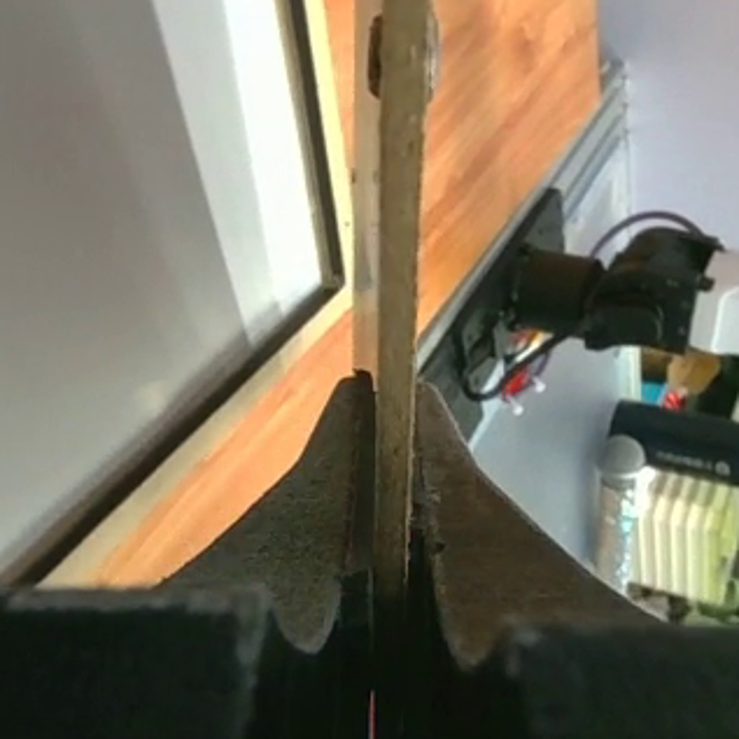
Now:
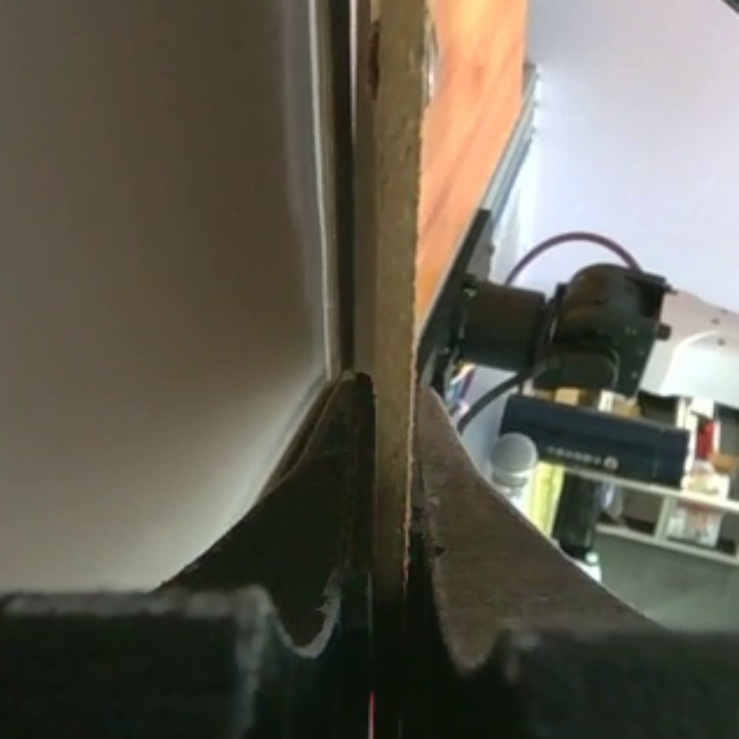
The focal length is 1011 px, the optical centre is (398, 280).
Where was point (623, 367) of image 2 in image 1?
[667, 321]
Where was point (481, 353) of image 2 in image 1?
[538, 317]
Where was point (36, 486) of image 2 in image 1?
out of view
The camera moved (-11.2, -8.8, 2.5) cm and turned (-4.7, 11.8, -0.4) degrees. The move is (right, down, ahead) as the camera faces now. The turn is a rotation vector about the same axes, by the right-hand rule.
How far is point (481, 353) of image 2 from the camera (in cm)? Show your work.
Same point in image 1: (538, 317)
Lens distortion: small
With the camera's turn undone = (538, 317) rotated by (4.7, -11.8, 0.4) degrees = (329, 234)
Shift in x = 329 - 481 = -152 px
Pixels from centre = 329 - 398 = -69 px
Depth = (focal length * move right - pixels from centre * move ahead) / shift = (1011 * (-11.2) - (-69) * 2.5) / (-152) = (-11323.2 - (-172.5)) / (-152) = -11150.7 / (-152) = 73.4 cm
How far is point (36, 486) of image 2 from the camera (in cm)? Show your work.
Same point in image 1: out of view, so can't triangulate
Depth by eye ≈ 26.7 cm
